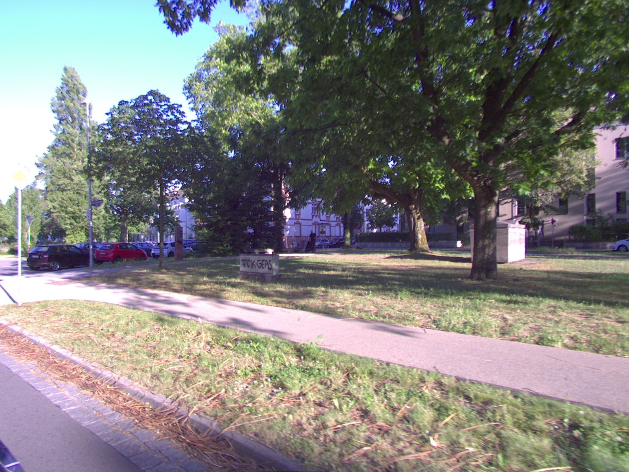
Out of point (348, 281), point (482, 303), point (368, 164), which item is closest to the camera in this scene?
point (482, 303)

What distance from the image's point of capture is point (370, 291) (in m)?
8.70

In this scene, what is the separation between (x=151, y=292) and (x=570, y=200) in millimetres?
47448

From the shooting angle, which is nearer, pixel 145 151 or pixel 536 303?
pixel 536 303

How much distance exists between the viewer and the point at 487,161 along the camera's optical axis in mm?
8519

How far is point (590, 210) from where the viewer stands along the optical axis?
164ft

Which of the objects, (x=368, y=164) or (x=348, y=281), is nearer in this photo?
(x=348, y=281)

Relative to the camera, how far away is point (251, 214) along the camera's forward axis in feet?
91.8

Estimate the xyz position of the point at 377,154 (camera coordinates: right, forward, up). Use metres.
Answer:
(1.69, 10.70, 2.13)

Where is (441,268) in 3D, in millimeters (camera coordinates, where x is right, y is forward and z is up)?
(4210, 13328, -1048)

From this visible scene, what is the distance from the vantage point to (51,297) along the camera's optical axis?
30.4ft

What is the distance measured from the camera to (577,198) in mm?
44083

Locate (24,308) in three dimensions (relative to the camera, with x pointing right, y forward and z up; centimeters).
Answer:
(-597, 773, -146)

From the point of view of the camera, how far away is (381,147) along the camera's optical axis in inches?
378

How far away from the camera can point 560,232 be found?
148ft

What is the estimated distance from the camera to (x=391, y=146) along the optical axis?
31.5 ft

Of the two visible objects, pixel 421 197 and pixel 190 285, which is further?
pixel 421 197

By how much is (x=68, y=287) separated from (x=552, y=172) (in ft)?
43.4

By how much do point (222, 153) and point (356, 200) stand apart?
36.0 ft

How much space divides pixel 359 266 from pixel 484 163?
7.96 meters

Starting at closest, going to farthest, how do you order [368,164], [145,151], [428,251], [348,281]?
[348,281]
[368,164]
[145,151]
[428,251]

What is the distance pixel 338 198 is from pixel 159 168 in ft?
41.1

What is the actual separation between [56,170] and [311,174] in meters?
34.7
